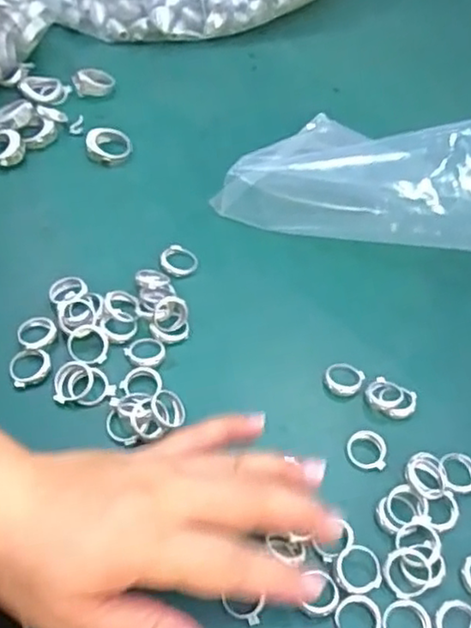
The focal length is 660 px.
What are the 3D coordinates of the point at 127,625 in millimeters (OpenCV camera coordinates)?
(-41, 118, 241)

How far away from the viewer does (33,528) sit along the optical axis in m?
0.245

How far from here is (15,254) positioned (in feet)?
1.295

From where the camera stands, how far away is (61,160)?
450 mm

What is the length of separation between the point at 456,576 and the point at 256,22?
1.468 feet

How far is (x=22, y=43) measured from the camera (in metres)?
0.479

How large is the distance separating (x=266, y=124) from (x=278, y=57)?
3.16 inches

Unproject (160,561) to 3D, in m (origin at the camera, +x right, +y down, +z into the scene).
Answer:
(-0.028, 0.094, 0.242)

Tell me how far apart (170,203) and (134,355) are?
12.1 cm

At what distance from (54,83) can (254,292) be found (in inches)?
8.82

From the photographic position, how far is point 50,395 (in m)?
0.341

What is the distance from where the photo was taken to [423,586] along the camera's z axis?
0.294m

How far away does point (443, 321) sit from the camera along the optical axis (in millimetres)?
395

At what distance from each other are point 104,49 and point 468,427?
0.391m

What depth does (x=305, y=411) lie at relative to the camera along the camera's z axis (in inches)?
13.81

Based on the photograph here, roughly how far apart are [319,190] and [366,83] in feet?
0.512

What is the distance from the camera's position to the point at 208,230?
1.395ft

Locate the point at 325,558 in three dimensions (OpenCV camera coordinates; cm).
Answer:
(4.2, 11.5, 30.0)
